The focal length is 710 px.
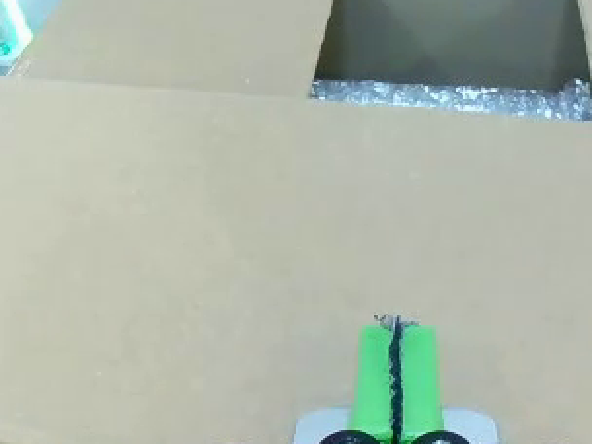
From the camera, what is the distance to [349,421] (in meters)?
0.118

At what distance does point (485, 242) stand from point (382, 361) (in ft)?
0.221

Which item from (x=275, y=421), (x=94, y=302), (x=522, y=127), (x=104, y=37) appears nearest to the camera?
(x=275, y=421)

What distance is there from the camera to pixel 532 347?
0.163 m

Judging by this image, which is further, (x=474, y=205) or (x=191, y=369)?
(x=474, y=205)

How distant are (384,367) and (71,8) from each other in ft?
0.782

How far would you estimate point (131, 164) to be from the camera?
0.681ft

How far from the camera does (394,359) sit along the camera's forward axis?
0.128 m

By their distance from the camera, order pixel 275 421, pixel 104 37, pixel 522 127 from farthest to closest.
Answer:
pixel 104 37 → pixel 522 127 → pixel 275 421

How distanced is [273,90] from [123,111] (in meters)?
0.057

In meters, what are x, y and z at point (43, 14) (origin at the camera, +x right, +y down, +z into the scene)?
(-0.257, -0.204, 0.660)

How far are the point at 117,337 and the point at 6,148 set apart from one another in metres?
0.084

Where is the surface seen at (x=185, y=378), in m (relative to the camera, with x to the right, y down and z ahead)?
(-0.027, 0.038, 0.167)

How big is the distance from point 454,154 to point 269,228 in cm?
5.8

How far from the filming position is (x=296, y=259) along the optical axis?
18.4 cm

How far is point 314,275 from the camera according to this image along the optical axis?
0.181 metres

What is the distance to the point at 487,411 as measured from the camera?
15.4 centimetres

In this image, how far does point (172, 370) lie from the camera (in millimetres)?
169

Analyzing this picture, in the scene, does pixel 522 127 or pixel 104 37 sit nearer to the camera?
pixel 522 127

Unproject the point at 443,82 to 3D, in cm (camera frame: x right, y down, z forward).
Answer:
(7.7, -7.3, 36.1)

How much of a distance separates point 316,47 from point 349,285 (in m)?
0.122

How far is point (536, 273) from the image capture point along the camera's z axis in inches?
6.90

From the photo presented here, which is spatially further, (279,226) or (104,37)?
(104,37)
